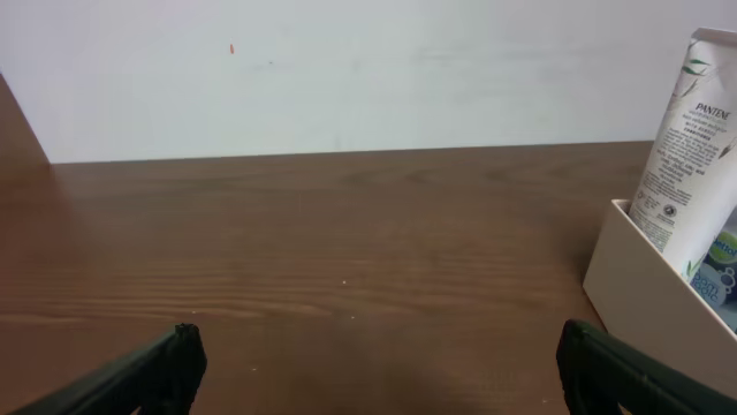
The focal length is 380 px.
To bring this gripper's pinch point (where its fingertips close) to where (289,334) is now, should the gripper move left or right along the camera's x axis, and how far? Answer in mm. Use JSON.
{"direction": "left", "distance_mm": 67}

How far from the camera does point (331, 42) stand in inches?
20.81

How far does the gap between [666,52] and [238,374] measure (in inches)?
26.84

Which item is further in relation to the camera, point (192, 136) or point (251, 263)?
point (192, 136)

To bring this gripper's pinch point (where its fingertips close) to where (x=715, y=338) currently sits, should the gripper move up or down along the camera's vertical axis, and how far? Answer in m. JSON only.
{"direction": "down", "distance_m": 0.031}

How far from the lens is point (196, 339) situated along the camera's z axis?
0.305 feet

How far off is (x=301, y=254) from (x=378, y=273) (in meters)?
0.088

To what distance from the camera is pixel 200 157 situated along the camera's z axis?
2.055 ft

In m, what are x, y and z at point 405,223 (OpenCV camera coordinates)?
(0.040, 0.017, 0.438)

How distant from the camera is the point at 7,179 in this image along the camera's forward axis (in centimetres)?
57.4

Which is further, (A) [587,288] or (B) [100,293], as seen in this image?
(B) [100,293]

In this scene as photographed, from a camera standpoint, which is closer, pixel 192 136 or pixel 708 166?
pixel 708 166

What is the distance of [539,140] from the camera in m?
0.608

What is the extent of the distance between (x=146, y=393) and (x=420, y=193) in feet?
1.444

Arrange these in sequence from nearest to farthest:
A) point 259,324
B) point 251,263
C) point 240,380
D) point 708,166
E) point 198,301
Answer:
1. point 708,166
2. point 240,380
3. point 259,324
4. point 198,301
5. point 251,263

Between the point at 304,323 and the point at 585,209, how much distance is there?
0.352 m

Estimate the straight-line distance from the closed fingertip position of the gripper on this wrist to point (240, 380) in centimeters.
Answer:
22.2

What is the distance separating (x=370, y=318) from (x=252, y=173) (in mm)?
342

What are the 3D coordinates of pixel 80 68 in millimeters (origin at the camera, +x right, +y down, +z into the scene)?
(-433, -208, 549)

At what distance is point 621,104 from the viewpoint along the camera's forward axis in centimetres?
57.7

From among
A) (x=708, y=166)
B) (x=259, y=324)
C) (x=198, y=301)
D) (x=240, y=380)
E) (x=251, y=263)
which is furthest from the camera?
(x=251, y=263)

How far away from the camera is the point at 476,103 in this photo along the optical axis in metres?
0.575

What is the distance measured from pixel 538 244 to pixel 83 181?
65.0 cm

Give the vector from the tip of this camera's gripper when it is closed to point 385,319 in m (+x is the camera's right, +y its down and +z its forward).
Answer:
(0.012, 0.060, 0.220)

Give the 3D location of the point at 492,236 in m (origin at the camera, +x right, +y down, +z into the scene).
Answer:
(0.131, 0.031, 0.407)

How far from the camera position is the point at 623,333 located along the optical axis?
0.882 feet

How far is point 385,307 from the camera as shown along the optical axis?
1.076 feet
